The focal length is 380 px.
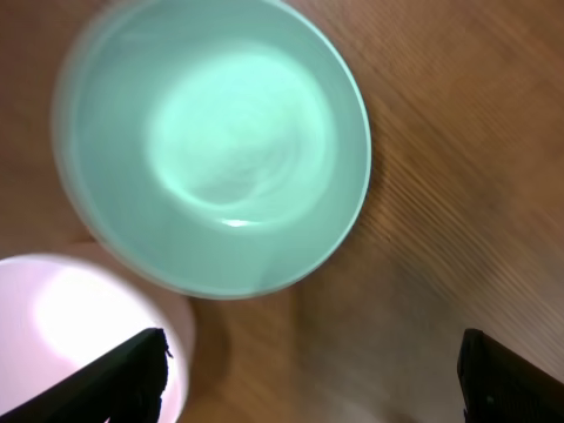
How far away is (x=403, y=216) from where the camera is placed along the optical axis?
203 millimetres

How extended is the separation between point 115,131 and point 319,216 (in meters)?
0.11

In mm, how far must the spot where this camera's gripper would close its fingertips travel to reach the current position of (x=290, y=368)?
156

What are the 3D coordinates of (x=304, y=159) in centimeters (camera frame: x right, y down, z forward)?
(1.2, -2.7, 19.6)

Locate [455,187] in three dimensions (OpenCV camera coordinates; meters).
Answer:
(0.091, -0.013, 0.193)

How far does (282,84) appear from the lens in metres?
0.19

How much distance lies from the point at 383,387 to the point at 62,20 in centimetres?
27.0

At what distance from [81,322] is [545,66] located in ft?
0.97

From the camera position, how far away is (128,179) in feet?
0.68

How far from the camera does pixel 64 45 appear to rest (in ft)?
0.67

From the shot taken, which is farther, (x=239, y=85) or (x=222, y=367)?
(x=222, y=367)

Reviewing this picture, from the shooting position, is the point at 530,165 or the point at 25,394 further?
the point at 25,394

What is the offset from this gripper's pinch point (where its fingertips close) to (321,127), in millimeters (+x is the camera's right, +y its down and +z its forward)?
(12, -76, 96)

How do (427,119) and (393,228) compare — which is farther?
(393,228)

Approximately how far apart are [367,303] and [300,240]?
0.202ft

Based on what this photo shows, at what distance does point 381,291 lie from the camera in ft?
0.70

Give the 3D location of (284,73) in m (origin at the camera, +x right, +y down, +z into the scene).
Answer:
(0.002, -0.068, 0.187)

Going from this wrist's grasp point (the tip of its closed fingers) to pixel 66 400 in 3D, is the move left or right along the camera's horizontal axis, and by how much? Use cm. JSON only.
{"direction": "left", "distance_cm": 4.2}

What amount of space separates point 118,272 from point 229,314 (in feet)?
0.23

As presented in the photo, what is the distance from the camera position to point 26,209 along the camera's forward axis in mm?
232

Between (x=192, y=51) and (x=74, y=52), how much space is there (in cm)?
6.2

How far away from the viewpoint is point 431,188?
0.20 metres

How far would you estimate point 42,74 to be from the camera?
20.9cm

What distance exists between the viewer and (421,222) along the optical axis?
20.2 centimetres

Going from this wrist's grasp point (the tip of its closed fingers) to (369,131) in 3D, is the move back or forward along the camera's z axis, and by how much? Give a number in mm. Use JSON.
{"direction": "forward", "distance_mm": 91}
